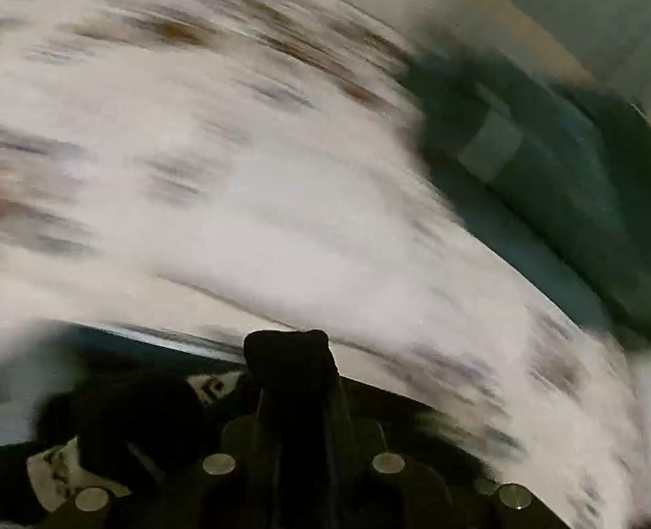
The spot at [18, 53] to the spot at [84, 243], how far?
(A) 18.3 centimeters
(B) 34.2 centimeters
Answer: (B)
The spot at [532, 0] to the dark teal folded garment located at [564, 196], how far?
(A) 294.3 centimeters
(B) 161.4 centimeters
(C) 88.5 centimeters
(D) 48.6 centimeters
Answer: (C)
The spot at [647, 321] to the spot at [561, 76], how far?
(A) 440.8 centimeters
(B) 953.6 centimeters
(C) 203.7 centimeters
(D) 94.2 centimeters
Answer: (D)
